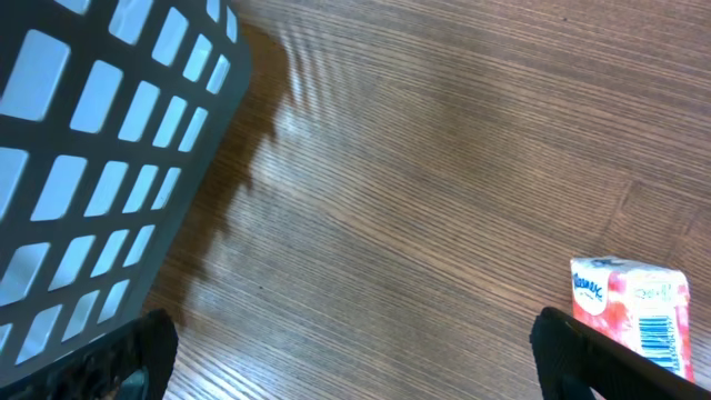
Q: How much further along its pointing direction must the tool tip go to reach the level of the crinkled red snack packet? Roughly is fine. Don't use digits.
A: two inches
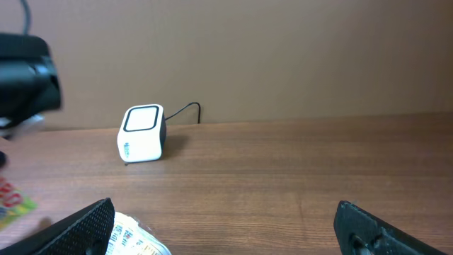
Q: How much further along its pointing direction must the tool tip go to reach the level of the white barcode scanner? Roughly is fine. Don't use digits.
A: fourteen inches
